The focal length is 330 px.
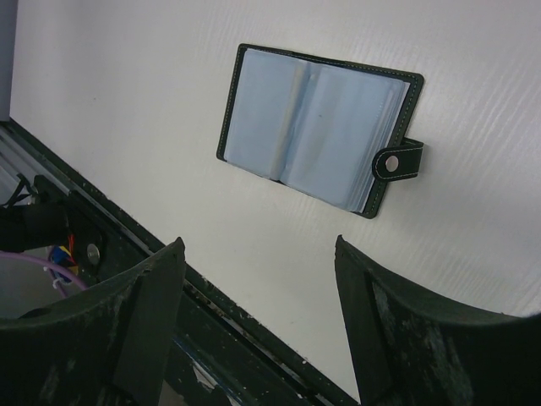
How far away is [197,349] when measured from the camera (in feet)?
1.208

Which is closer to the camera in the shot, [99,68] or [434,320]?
[434,320]

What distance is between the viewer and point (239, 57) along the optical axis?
289mm

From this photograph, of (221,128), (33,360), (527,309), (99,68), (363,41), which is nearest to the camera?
(33,360)

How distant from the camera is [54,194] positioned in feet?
1.610

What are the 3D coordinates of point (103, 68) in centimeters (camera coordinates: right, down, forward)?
(-20.8, -16.7, 40.4)

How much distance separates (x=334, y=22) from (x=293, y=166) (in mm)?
110

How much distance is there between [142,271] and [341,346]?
212 millimetres

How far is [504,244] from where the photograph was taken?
7.94 inches

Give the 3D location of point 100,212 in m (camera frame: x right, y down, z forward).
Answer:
(-0.234, 0.011, 0.447)

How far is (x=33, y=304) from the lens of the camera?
1.944 feet

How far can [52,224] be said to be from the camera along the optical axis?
1.484 feet

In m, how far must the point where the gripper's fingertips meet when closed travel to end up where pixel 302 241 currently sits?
0.134

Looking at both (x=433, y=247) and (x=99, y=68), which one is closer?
(x=433, y=247)

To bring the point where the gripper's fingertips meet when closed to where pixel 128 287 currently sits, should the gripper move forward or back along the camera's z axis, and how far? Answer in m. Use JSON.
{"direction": "back", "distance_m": 0.055}

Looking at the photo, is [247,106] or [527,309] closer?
[527,309]

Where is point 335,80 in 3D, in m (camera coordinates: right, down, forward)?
(0.045, -0.090, 0.241)

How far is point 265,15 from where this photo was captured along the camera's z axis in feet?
0.899

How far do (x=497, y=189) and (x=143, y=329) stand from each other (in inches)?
8.21

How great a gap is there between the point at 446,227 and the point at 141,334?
7.75 inches

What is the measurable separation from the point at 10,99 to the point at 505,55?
2.300ft

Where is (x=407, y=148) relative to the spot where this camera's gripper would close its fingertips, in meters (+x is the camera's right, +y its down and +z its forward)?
(0.090, -0.055, 0.057)

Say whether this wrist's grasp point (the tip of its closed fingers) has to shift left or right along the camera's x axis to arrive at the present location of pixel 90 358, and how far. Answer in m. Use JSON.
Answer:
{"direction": "left", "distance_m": 0.033}

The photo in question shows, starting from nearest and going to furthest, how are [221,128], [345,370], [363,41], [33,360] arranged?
[33,360], [363,41], [345,370], [221,128]

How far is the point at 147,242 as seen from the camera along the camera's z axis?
0.398 metres

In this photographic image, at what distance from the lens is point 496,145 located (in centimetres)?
19.8

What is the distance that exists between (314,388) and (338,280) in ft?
0.653
